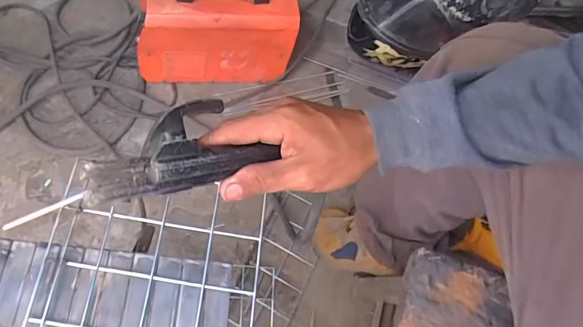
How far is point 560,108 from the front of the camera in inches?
13.33

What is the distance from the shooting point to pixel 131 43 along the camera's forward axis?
0.99 m

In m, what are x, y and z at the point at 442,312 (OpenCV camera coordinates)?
(0.145, 0.147, 0.474)

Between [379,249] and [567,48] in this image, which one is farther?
[379,249]

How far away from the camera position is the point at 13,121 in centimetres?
85.5

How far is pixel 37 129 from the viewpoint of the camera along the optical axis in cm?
86.2

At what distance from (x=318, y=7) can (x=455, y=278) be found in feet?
2.35

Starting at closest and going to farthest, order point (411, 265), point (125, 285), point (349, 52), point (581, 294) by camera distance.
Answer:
point (581, 294), point (125, 285), point (411, 265), point (349, 52)

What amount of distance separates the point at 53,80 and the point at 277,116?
0.79 meters

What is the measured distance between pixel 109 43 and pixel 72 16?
0.12 metres

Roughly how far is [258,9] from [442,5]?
335 mm

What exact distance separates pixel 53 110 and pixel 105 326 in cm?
64.2

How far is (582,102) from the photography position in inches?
13.21

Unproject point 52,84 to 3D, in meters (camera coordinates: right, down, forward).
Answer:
(-0.538, -0.176, 0.886)

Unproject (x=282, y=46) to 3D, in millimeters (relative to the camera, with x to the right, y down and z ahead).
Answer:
(-23, -246, 892)

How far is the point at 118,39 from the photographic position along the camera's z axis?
97.5cm

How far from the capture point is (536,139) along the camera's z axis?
1.139ft

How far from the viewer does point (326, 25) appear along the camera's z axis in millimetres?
990

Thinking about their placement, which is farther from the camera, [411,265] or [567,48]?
[411,265]

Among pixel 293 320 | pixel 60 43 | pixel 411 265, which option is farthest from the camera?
pixel 60 43

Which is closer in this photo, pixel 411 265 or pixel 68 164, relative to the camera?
pixel 411 265

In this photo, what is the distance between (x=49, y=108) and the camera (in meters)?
0.87

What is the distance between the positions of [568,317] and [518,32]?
239 mm
